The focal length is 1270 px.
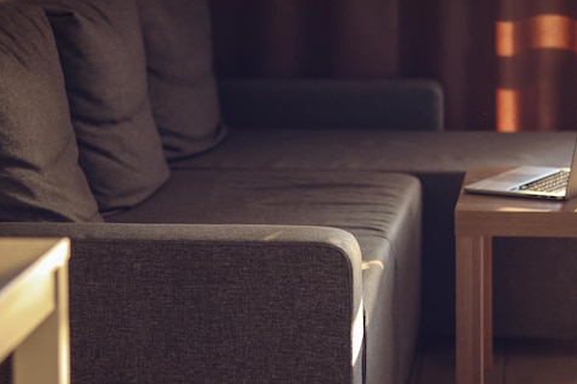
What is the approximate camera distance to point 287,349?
80.1 inches

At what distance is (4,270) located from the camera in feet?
3.97

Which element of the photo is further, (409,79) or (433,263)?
(409,79)

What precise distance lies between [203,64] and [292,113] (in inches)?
15.2

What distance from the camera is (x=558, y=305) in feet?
10.0

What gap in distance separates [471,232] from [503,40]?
6.11 feet

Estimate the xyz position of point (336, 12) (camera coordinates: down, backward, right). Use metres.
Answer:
(-0.60, -4.26, 0.16)

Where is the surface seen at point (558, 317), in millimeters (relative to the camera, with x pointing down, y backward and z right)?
(303, -3059, 650)

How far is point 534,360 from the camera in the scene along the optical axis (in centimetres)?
305

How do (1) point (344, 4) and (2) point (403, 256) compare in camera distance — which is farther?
(1) point (344, 4)

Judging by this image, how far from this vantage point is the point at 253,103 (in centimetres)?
395

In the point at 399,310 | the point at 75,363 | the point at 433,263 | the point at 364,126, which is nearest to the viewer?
the point at 75,363

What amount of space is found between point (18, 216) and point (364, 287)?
2.06ft

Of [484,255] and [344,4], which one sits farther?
[344,4]

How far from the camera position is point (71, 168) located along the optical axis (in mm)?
2497

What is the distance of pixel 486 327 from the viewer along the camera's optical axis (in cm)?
299

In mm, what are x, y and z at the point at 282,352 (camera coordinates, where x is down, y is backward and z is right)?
(259, -2035, -10)

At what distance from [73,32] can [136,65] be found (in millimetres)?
327

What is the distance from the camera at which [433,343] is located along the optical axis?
10.5 ft

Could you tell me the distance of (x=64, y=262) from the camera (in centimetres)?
130

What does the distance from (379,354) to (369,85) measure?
173 centimetres

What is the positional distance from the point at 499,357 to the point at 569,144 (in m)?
0.77

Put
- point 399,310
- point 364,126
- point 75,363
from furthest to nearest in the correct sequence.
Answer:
1. point 364,126
2. point 399,310
3. point 75,363
